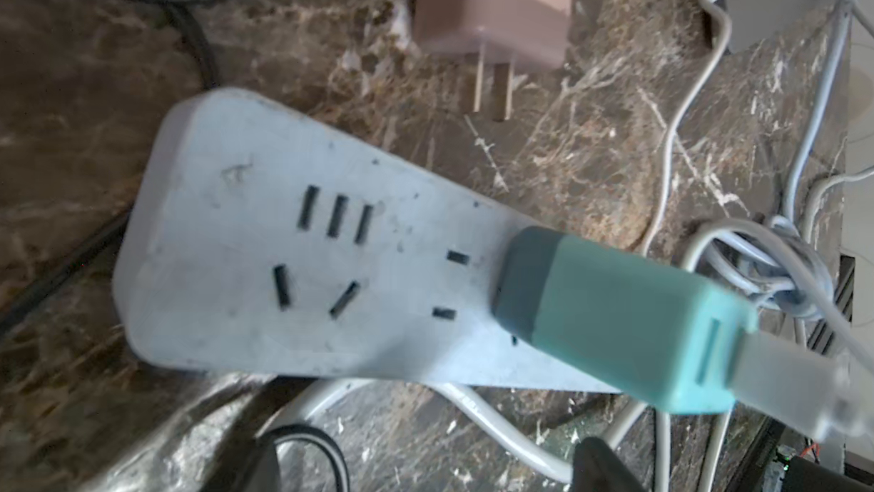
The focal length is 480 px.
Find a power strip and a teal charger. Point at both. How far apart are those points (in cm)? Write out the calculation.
Power strip: pixel (305, 258), depth ~ 8.9 cm
Teal charger: pixel (638, 321), depth ~ 9.5 cm
Offset in the image plane ~ 6.6 cm
Depth offset = 9.5 - 8.9 = 0.6 cm
Total distance = sqrt(offset in the image plane**2 + depth offset**2) = sqrt(6.6**2 + 0.6**2) = 6.6 cm
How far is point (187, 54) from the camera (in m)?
0.101
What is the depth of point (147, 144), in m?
0.098
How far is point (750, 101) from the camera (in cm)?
30.9
